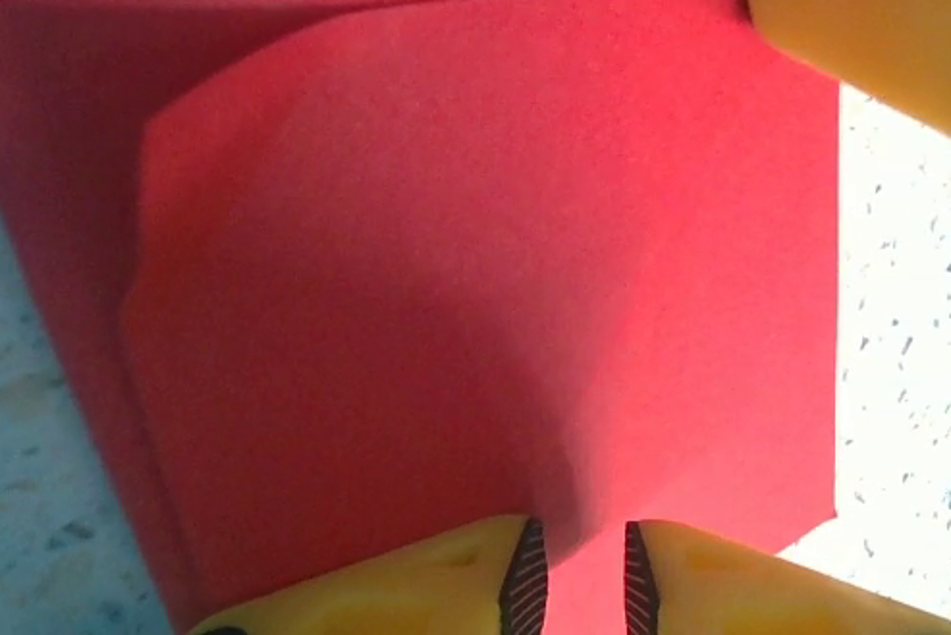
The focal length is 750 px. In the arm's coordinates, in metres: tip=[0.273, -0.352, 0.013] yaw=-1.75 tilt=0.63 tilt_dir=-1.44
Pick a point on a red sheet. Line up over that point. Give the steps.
Red sheet: pixel (622, 298)
Spot straight below the gripper: (563, 540)
Error right in the image: about 0.009 m
Error up in the image: about 0.031 m
Image right, in the arm's axes = (cos(yaw), sin(yaw)) = (cos(-1.75), sin(-1.75)) = (-0.178, -0.984)
Image up, in the arm's axes = (-sin(yaw), cos(yaw)) = (0.984, -0.178)
Move = error right * image right + error up * image up = 0.009 * (-0.178, -0.984) + 0.031 * (0.984, -0.178) = (0.029, -0.014) m
Goal = tip + move = (0.273, -0.352) + (0.029, -0.014) = (0.302, -0.366) m
Length of the move = sqrt(0.029^2 + (-0.014)^2) = 0.032 m
Lined up already (within 0.02 m)? 0.032 >= 0.02, so no
